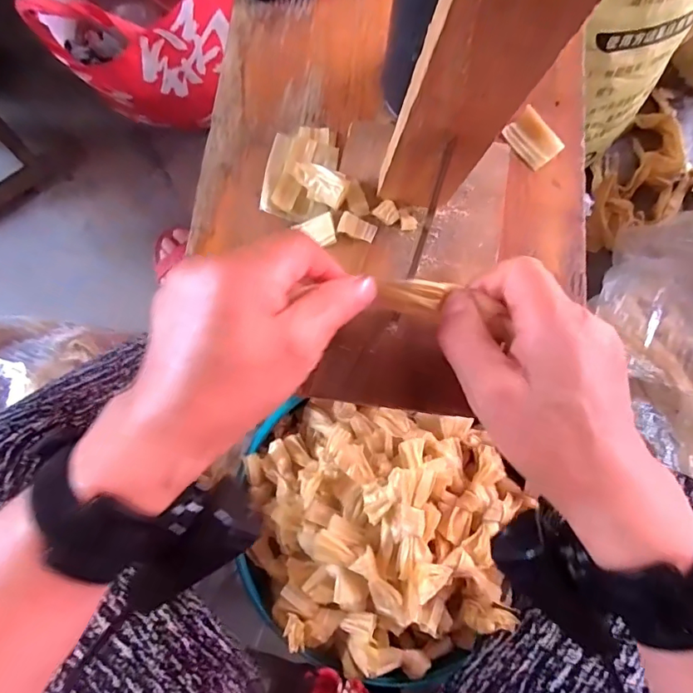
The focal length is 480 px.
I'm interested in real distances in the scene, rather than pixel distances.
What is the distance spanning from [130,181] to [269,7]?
54.9 cm

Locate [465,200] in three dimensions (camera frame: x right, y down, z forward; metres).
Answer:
(0.071, -0.087, 0.287)

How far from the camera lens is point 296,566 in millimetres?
398

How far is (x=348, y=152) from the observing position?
0.291 meters

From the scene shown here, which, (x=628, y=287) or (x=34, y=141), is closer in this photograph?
(x=628, y=287)

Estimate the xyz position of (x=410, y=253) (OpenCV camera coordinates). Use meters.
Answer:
(0.037, -0.054, 0.280)

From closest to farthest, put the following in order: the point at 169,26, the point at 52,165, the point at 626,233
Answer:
the point at 169,26
the point at 626,233
the point at 52,165

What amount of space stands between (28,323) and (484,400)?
2.132 ft

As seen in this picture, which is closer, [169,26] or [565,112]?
[565,112]

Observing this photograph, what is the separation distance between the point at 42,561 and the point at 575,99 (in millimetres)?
383

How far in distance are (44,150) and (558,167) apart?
0.773 metres

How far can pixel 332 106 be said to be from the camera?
309 mm

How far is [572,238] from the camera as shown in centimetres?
29.5

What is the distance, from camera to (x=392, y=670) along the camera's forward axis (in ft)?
1.246

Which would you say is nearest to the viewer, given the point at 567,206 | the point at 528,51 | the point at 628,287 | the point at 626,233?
the point at 528,51

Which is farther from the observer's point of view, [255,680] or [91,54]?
[91,54]

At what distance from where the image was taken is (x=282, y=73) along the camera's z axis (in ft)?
1.026

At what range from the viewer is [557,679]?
0.328 meters

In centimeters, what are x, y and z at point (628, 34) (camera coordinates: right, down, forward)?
(31.2, -34.5, 53.5)

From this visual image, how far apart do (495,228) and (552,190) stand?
0.171 ft

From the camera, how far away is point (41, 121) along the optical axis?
0.748 metres

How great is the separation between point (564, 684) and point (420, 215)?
32.3cm

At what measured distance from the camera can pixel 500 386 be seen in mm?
202
